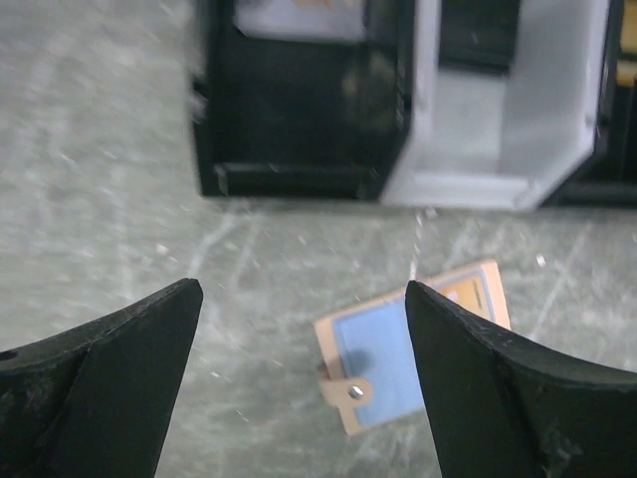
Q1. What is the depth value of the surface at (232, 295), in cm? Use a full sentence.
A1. From where the picture was taken, the surface at (232, 295) is about 28.9 cm away.

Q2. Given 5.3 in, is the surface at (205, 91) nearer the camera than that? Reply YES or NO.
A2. NO

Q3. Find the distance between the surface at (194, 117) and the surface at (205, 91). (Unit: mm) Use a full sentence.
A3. The 3D distance between the surface at (194, 117) and the surface at (205, 91) comes to 14 mm.

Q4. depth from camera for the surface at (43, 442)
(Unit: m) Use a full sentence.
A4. Along the camera's viewing axis, the surface at (43, 442) is 0.071 m out.

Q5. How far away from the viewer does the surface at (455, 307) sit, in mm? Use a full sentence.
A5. In this image, the depth of the surface at (455, 307) is roughly 126 mm.

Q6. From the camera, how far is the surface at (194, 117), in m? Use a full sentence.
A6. Looking through the camera, the surface at (194, 117) is about 0.198 m away.

